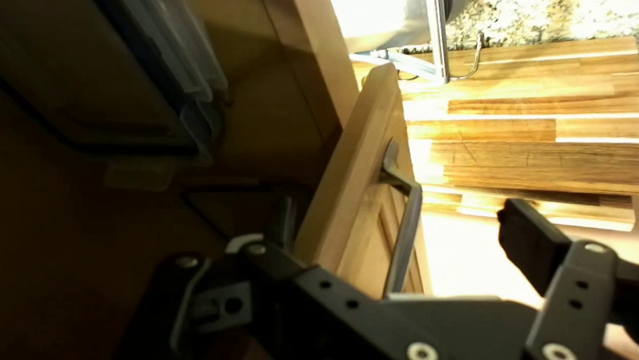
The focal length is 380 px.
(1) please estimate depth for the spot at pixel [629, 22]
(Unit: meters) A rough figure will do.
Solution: 0.61 meters
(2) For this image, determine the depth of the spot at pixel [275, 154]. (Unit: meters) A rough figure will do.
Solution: 0.30 meters
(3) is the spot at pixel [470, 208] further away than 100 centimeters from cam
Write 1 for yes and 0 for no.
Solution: 0
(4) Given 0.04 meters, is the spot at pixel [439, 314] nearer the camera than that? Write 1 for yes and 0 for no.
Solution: 0
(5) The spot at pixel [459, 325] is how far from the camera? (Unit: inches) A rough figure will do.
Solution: 3 inches
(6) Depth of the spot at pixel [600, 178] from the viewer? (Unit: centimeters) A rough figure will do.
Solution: 47 centimeters
